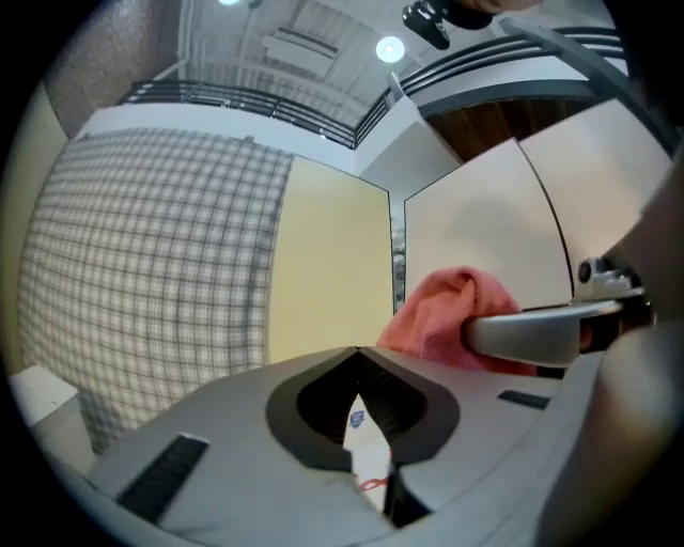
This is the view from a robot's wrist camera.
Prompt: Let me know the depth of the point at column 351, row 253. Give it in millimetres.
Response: 794 millimetres

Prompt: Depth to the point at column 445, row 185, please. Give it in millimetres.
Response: 711 millimetres

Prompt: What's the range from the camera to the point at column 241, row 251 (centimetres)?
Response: 54 centimetres

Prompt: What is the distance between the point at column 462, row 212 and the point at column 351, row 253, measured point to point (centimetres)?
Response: 57 centimetres

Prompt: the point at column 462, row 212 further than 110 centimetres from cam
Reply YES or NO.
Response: NO

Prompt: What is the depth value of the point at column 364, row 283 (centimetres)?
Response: 81 centimetres

